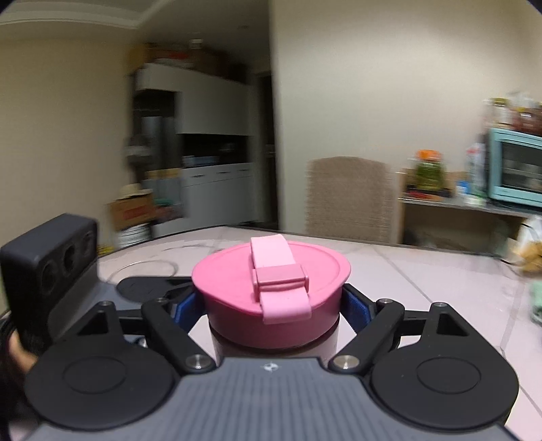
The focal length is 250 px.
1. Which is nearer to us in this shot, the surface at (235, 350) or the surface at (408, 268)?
surface at (235, 350)
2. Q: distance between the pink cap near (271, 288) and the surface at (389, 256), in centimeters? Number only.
45.0
